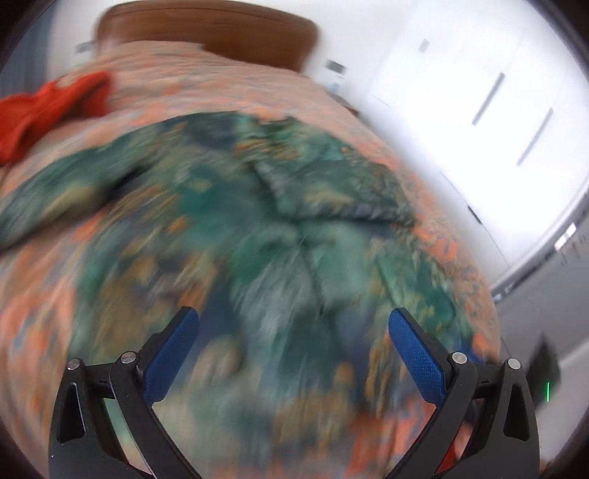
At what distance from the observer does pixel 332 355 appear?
0.600 ft

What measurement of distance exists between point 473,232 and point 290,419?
1.594 m

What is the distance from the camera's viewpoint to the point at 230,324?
17.8 cm

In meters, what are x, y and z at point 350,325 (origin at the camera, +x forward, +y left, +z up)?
(0.213, -0.058, -0.082)

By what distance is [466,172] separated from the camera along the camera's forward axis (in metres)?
1.183

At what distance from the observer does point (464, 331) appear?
274 millimetres

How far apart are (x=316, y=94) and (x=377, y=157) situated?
67.5 centimetres

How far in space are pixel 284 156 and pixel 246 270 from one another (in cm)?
27.3

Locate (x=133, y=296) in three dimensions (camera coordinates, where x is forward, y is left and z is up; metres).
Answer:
(0.161, 0.142, -0.047)

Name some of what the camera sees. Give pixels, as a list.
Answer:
- crumpled red-orange knitted garment (48, 111)

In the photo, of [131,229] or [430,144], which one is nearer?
[131,229]

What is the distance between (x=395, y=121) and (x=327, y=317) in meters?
2.165

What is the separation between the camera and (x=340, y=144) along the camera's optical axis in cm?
49.9

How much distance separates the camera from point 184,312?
9.8 centimetres

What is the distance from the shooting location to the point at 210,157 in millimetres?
325

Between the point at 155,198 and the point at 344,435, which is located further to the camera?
the point at 155,198

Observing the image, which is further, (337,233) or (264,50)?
(264,50)

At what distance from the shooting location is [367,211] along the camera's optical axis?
14.28 inches
